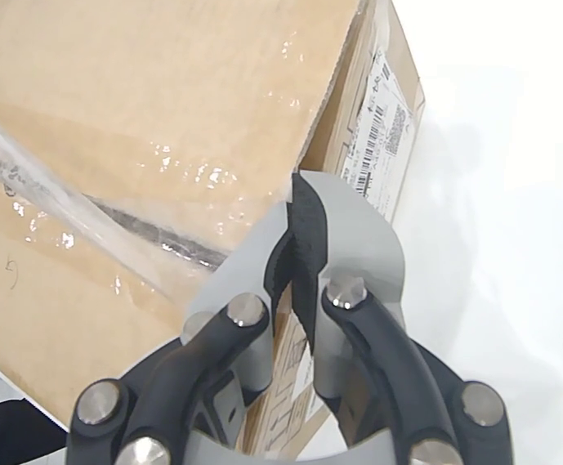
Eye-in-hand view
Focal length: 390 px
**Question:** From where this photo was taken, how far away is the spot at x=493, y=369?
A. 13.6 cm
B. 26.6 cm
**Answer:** B

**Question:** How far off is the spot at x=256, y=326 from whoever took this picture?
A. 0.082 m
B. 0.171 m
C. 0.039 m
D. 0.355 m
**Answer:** A

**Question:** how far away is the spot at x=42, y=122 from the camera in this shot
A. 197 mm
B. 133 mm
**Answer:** A

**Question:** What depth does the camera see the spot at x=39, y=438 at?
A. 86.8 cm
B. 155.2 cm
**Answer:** A

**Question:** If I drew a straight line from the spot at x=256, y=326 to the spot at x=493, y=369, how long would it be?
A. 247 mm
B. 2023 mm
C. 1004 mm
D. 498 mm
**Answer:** A

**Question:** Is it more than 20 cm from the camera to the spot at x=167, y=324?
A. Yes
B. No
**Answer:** B

